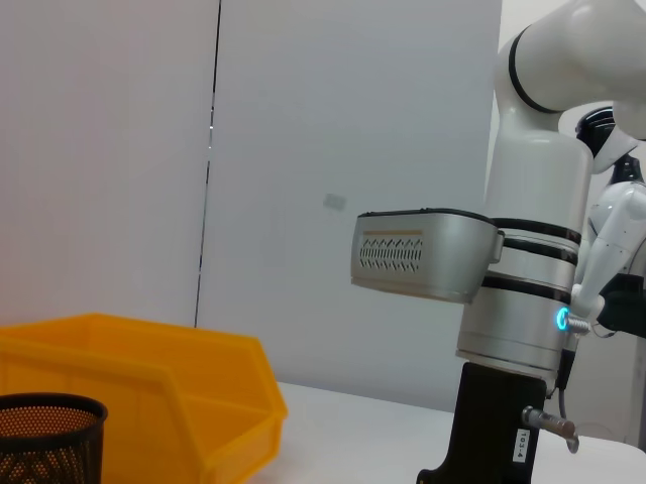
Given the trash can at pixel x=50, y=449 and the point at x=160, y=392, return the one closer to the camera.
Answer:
trash can at pixel x=50, y=449
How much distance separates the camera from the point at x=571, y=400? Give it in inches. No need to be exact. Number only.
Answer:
83
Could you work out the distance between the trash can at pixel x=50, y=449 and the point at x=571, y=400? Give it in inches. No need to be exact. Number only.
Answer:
83
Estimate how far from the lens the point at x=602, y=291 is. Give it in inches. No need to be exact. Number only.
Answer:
66
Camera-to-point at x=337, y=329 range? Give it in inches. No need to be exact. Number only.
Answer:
34
